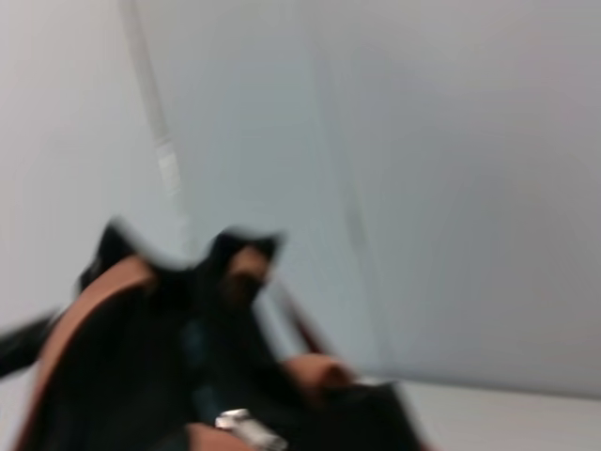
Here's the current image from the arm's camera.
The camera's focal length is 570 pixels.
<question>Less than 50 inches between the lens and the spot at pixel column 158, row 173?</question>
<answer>yes</answer>
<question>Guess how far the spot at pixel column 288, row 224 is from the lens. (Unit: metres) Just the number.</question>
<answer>0.783</answer>
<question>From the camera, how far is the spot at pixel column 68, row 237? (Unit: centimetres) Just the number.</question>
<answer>86.1</answer>
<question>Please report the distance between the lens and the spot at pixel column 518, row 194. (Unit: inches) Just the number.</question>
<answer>22.0</answer>
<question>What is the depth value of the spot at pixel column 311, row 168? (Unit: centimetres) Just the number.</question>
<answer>73.0</answer>
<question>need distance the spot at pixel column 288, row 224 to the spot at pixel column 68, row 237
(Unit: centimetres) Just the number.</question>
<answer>34.3</answer>
